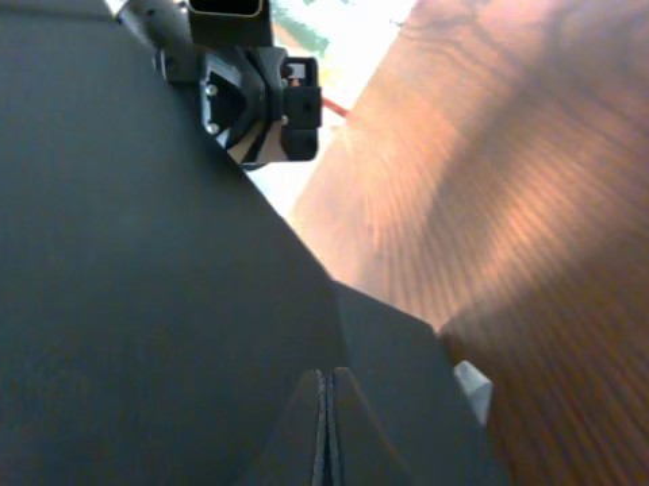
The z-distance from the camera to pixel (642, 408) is 0.164 metres.
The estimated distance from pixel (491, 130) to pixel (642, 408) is 0.239 metres.
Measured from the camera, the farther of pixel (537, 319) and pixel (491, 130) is pixel (491, 130).
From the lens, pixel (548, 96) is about 0.300 metres away.
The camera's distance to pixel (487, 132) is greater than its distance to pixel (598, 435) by 0.179 metres.
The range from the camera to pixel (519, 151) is 0.303 metres.
